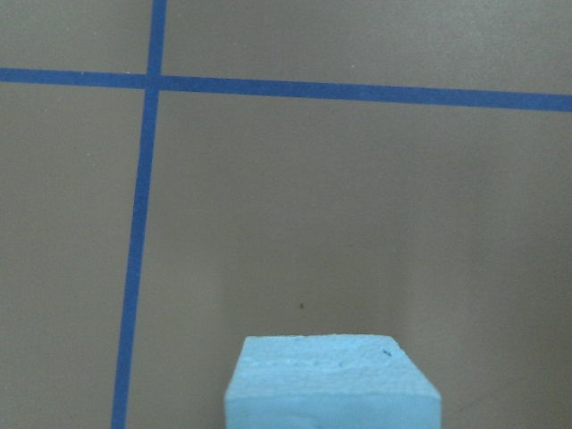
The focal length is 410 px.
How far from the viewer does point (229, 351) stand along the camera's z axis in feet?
0.857

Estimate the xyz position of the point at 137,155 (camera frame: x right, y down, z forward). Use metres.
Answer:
(-0.099, -0.038, 0.273)

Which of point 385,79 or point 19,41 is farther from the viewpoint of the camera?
point 19,41

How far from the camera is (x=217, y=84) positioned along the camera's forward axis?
268 mm

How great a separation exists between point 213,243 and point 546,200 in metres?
0.202

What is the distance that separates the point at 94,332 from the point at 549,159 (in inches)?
11.95

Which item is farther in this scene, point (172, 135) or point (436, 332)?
point (172, 135)

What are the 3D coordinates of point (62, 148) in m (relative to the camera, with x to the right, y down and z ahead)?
(-0.152, -0.044, 0.280)

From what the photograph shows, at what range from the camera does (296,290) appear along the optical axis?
0.257 meters

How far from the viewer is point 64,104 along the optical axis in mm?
280

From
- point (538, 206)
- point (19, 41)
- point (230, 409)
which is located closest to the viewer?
point (230, 409)

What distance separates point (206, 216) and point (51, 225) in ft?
0.354

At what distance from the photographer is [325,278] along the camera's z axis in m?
0.255

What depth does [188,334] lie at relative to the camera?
0.265m

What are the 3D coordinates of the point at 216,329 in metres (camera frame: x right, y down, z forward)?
(-0.044, 0.074, 0.262)

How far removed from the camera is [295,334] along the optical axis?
256 mm

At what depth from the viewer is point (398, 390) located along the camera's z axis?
12.0cm

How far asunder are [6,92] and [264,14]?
18.8 centimetres

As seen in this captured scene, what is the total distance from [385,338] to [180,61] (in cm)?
21.5

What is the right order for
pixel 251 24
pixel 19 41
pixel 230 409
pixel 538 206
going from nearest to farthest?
pixel 230 409 < pixel 538 206 < pixel 251 24 < pixel 19 41

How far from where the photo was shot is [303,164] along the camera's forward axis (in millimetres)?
259

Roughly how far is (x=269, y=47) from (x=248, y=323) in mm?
177

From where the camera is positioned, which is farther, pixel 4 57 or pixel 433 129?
pixel 4 57
